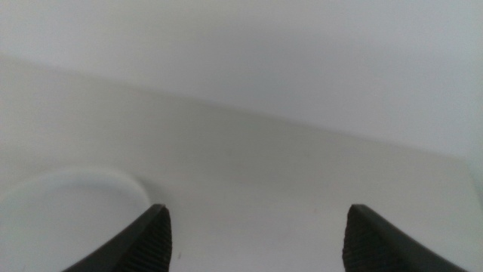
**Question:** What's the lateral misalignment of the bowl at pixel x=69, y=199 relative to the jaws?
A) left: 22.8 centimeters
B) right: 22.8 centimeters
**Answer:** A

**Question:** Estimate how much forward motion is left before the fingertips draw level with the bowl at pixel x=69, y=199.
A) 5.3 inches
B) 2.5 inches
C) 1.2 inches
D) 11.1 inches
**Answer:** D

